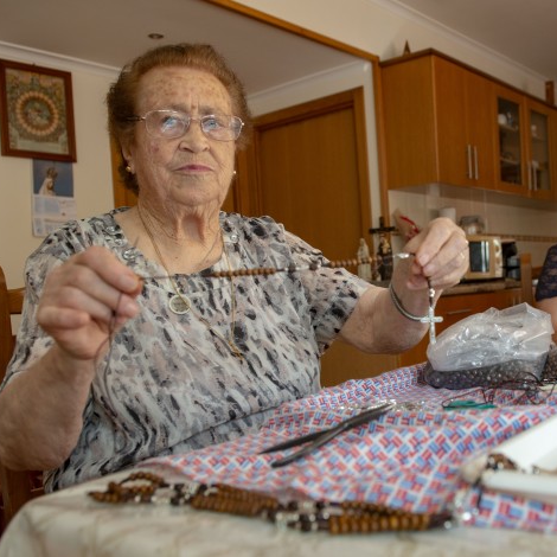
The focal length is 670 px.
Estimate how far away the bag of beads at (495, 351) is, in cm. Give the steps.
Endpoints: (427, 354), (552, 339)
Physical size ≈ 20.7 cm
Size in the image = sqrt((552 - 427)^2 + (354 - 339)^2) = 126 px
Distance from the camera = focal length * physical size / size in the image = 670 * 20.7 / 126 = 110.1 cm
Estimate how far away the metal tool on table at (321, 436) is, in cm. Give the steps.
Endpoints: (260, 453), (393, 400)
Physical size ≈ 14.7 cm
Size in the image = sqrt((393 - 260)^2 + (453 - 400)^2) = 143 px
Distance from the camera = focal length * physical size / size in the image = 670 * 14.7 / 143 = 68.9 cm
